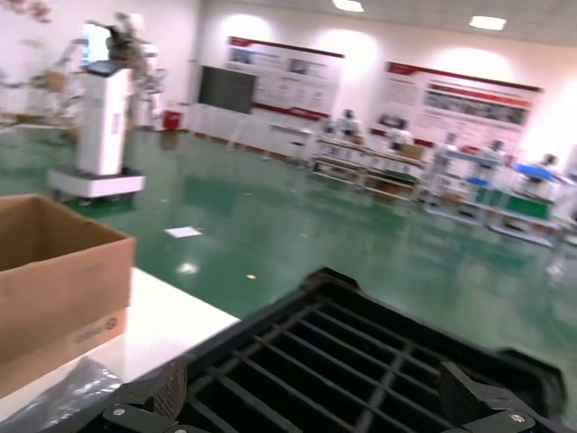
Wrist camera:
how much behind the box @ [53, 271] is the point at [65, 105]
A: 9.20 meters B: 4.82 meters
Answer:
B
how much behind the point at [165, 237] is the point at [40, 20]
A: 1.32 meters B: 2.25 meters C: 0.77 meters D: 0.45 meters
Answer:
B
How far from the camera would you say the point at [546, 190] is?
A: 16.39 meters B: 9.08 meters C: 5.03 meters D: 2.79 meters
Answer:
C
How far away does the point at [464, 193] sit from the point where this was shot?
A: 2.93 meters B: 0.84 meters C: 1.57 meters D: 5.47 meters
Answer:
D
